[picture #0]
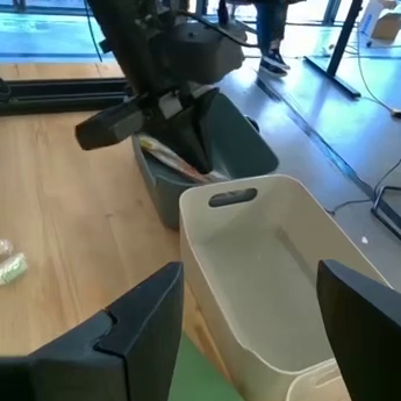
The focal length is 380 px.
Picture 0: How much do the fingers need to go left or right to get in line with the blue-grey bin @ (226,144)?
left by 0.005 m
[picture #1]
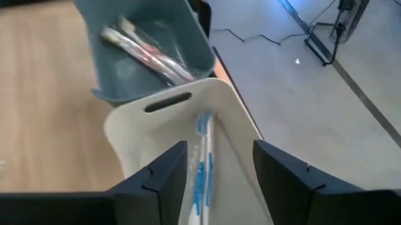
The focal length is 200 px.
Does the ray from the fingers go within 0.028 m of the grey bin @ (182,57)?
no
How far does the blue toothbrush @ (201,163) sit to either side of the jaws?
left by 0.014 m
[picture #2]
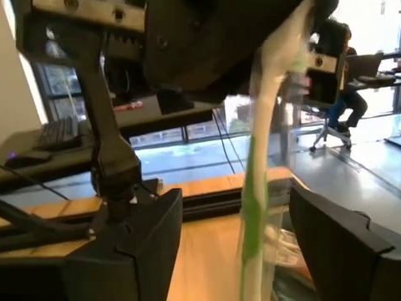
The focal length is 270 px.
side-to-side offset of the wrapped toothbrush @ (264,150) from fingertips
right by 0.007 m
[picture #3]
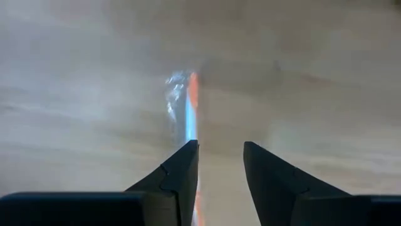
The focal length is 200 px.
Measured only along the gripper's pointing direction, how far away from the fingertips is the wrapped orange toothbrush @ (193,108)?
0.044 m
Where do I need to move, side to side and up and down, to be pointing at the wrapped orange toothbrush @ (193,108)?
left by 0.017 m, up by 0.010 m
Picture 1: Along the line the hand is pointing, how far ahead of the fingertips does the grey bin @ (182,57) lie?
0.237 m
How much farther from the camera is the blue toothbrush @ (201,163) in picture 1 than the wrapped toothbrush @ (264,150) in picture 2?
0.162 m
